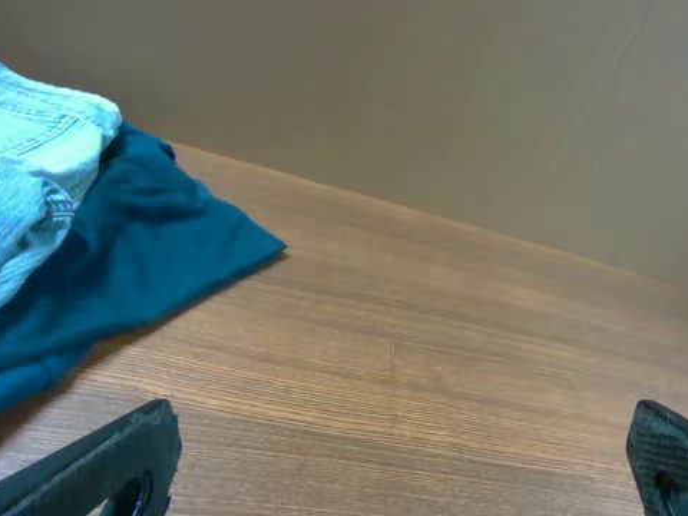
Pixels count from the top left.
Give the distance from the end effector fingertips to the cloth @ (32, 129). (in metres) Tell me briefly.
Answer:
I estimate 0.449 metres.
